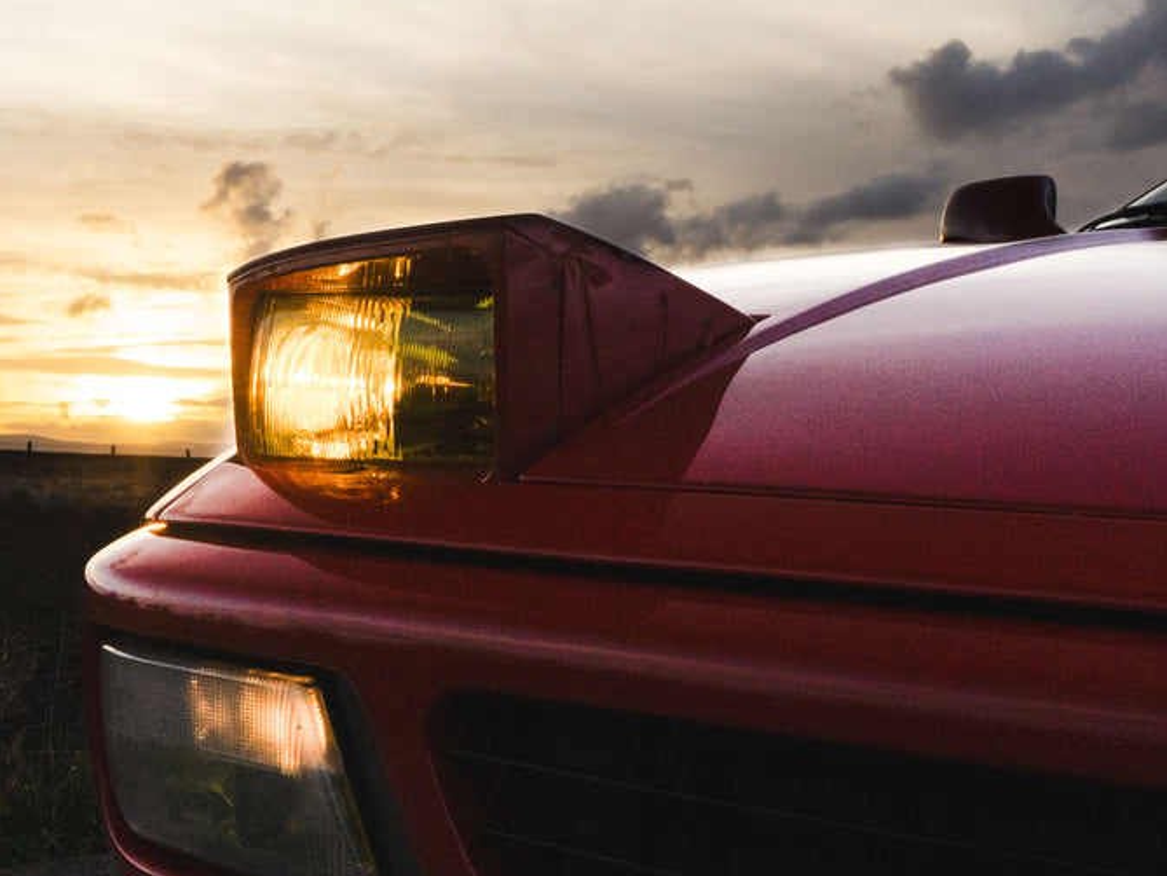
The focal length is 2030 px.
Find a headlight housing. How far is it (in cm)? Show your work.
Location: (447, 346)
Edges: (236, 372), (745, 316)
Size in pixels = sqrt((745 - 236)^2 + (372 - 316)^2) = 512 px
Actual size: about 37.8 cm
Distance = focal length * actual size / size in pixels = 2030 * 37.8 / 512 = 149.9 cm
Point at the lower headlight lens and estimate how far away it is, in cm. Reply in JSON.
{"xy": [232, 770], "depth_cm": 150.5}
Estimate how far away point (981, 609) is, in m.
1.189
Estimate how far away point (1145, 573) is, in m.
1.159
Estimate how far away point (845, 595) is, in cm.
123.5
